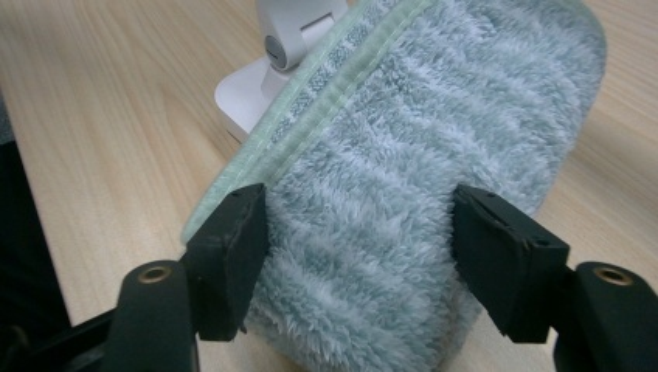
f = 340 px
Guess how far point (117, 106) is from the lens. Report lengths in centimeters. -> 16.8 cm or so.
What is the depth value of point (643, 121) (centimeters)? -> Roughly 17.5 cm from the viewpoint.
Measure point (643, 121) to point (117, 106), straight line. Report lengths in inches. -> Looks like 10.7 in.
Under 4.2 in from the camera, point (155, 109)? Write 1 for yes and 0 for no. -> 0
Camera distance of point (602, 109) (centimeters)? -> Close to 18.0 cm.
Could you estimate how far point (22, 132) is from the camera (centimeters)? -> Point (22, 132) sits about 15.7 cm away.
